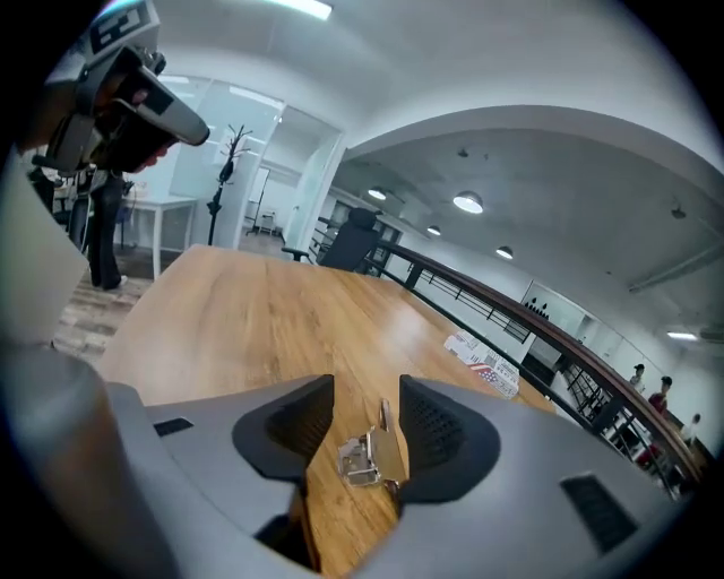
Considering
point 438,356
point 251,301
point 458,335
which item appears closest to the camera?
point 251,301

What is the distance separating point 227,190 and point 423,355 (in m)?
3.007

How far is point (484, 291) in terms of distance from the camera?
2.547ft

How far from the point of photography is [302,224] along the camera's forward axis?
9.151 feet

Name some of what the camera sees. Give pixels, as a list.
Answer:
- metal clip (370, 452)

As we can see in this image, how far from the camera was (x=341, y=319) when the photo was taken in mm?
429

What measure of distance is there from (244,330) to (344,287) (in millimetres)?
416

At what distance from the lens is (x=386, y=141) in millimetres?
1778

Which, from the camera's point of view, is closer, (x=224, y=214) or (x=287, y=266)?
(x=287, y=266)

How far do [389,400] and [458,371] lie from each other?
261 mm

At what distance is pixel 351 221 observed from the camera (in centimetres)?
146.3

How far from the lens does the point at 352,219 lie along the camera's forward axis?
1.449 m

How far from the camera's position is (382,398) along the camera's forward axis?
0.832ft

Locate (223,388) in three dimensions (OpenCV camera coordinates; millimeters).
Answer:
(-180, 119, 160)

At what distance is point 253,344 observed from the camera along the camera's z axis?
246mm

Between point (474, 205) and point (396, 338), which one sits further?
point (474, 205)

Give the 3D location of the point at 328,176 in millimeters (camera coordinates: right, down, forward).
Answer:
(-629, -1866, 2422)

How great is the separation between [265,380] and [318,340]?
5.24 inches
